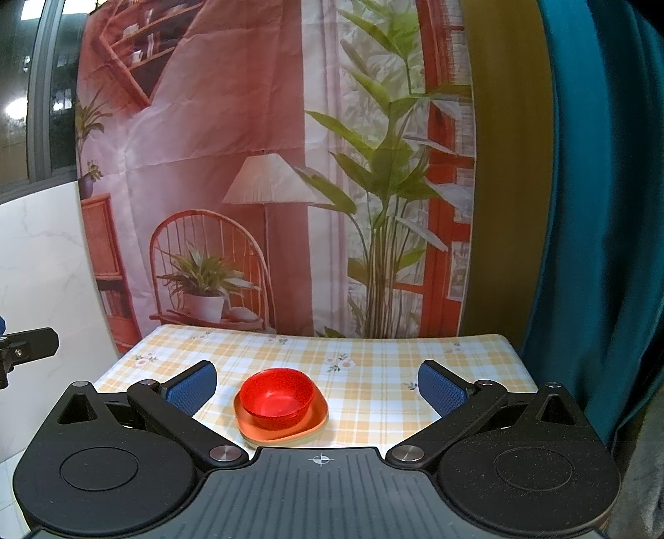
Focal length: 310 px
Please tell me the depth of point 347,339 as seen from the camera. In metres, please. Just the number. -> 0.740
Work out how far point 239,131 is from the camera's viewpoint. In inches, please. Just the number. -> 26.8
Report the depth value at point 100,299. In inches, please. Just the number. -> 40.4
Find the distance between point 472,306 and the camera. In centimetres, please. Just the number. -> 73.0
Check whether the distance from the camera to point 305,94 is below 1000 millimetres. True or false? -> True.
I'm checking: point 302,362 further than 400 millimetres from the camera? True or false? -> True.
